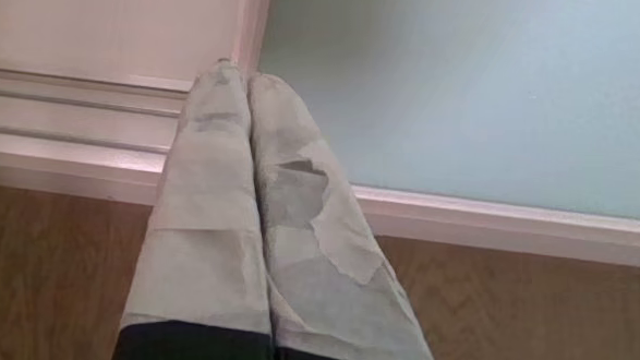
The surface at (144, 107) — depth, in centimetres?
Looks like 68.6 centimetres.
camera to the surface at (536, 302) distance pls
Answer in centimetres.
It's about 80.5 centimetres away.
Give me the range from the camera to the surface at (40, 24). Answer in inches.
Close to 27.2 inches.
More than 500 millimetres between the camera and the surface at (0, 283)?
yes
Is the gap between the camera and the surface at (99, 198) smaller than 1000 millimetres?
yes
